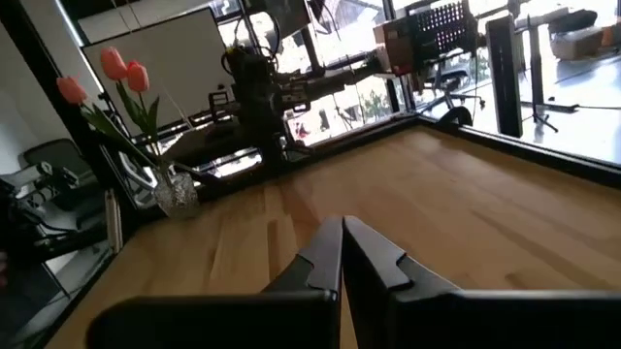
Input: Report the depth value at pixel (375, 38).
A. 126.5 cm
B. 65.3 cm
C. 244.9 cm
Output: C
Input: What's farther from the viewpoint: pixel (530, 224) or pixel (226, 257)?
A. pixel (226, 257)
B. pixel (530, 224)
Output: A
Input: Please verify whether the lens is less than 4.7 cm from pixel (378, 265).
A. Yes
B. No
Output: B
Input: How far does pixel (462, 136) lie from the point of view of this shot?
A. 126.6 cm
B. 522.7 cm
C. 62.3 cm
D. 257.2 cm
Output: C
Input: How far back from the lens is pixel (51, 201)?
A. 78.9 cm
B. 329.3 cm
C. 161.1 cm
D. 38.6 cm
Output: A
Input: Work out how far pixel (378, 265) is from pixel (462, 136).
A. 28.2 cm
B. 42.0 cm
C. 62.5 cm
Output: C
